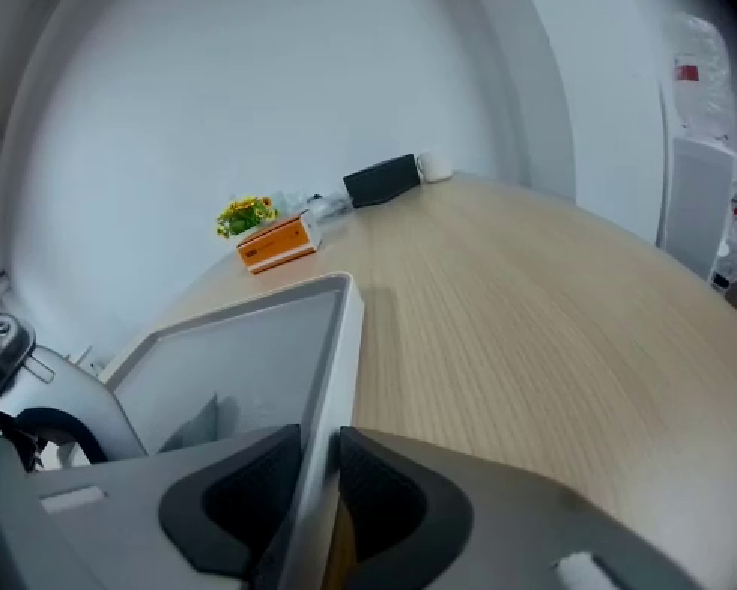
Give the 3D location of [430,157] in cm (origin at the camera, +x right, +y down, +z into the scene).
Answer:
(19.2, -40.3, 63.0)

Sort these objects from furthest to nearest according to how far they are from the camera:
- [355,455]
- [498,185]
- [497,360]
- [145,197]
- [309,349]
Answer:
1. [145,197]
2. [498,185]
3. [309,349]
4. [497,360]
5. [355,455]

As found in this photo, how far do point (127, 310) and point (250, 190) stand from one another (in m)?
1.199

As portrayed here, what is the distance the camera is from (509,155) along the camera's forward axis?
2.435 feet

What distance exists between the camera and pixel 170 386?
0.158 meters

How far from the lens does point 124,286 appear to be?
0.885 meters

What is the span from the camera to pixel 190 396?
0.139 m

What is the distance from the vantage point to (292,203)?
0.809 meters

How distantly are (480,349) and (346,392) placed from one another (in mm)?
84

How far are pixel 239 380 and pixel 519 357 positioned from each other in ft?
0.608

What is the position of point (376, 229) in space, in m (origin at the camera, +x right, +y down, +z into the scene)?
(0.017, -0.119, 0.414)

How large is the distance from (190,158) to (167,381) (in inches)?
38.10

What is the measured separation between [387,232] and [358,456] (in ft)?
1.137

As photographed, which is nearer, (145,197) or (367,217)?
(367,217)

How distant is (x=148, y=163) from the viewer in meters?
0.647

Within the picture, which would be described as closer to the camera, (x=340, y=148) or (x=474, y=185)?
(x=474, y=185)

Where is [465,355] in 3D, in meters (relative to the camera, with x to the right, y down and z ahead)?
(0.059, 0.035, 0.133)

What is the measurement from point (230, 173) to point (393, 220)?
2.395ft

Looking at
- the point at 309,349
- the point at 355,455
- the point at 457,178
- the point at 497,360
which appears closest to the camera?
the point at 355,455

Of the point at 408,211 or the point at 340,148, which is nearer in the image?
the point at 408,211

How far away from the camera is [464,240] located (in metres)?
0.265

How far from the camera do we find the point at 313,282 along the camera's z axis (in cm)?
21.2

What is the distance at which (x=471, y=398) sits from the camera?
0.108 meters
